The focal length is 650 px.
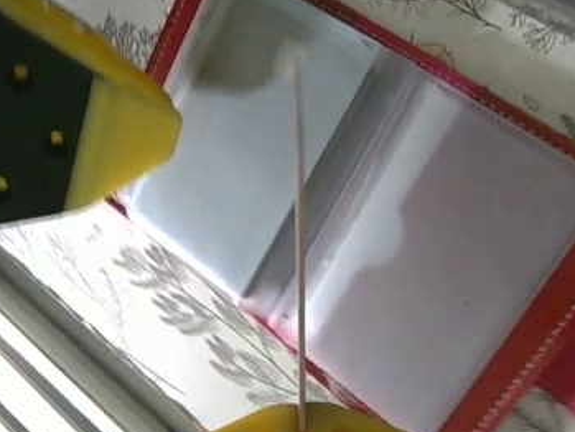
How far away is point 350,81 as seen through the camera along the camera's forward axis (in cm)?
18.3

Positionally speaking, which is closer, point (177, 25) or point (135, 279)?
point (177, 25)

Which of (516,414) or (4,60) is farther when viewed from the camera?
(516,414)

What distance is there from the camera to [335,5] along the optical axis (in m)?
0.19

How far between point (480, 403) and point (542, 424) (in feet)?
0.07

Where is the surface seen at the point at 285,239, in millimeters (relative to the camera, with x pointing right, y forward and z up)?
(-1, 202, -7)

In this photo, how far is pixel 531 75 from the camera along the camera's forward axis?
0.564ft

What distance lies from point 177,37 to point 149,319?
4.18 inches

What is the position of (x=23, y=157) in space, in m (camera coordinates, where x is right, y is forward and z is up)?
(-0.061, 0.148, 0.014)

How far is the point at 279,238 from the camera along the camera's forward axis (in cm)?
20.2

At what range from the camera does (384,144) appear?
18.5 centimetres

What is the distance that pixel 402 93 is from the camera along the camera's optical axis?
0.18 meters

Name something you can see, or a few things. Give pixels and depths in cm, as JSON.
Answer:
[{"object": "holder", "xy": [453, 241], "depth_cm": 18.1}]

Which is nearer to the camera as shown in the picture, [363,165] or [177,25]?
[363,165]

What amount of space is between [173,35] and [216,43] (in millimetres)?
21

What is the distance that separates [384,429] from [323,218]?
118 millimetres

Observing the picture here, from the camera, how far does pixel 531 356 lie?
6.89 inches

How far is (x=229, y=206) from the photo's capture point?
20.7 cm
